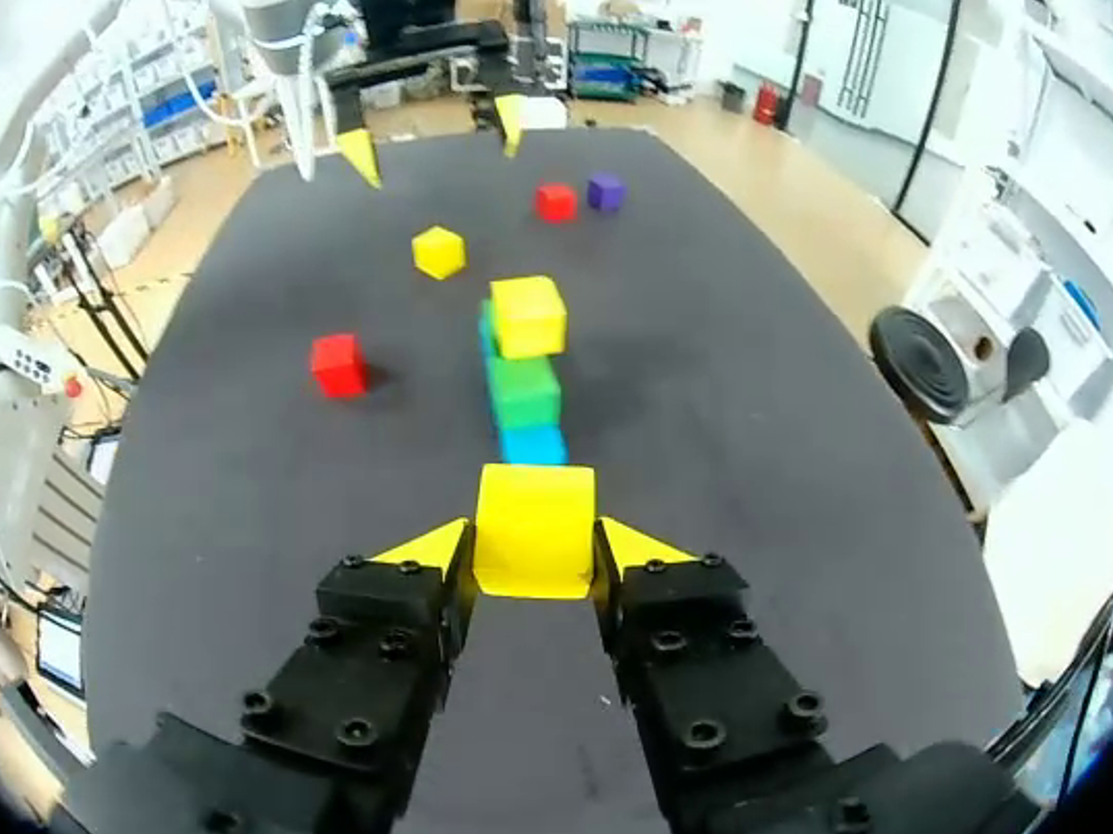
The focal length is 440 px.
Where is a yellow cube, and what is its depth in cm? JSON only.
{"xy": [528, 309], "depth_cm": 21.8}
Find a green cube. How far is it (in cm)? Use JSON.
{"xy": [524, 385], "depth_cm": 22.2}
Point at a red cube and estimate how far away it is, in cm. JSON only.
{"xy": [336, 354], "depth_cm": 27.0}
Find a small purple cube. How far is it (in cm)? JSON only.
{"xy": [607, 193], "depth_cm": 44.9}
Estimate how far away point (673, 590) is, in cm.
6.6
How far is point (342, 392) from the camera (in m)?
0.280
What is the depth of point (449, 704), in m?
0.161
